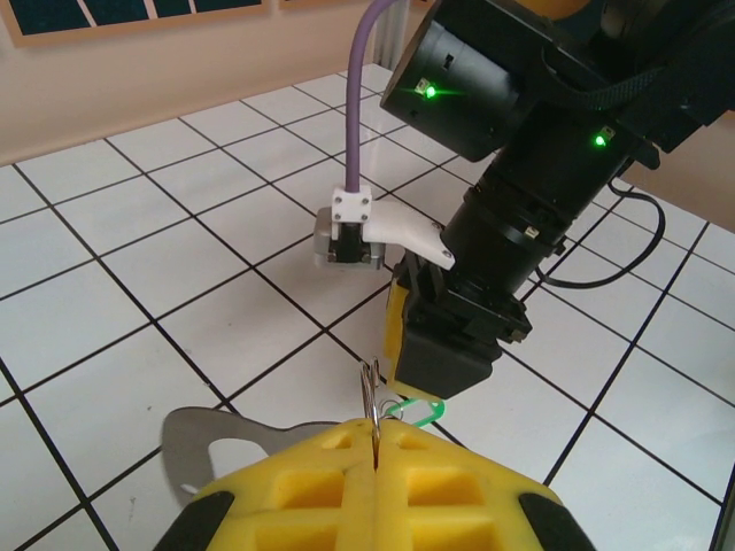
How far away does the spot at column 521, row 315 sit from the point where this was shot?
Its depth is about 255 millimetres.
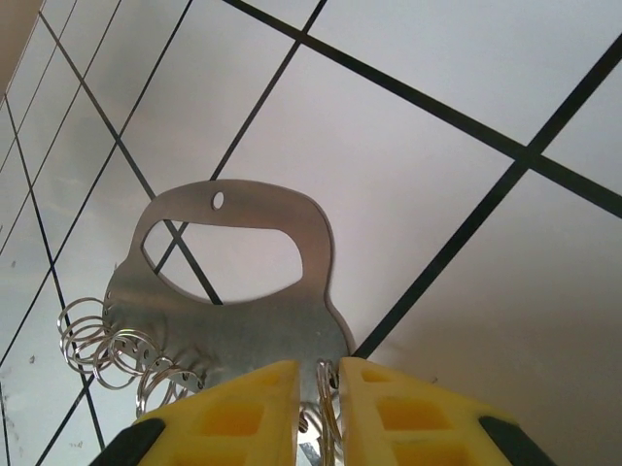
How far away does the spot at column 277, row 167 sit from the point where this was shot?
Its depth is about 143 millimetres.
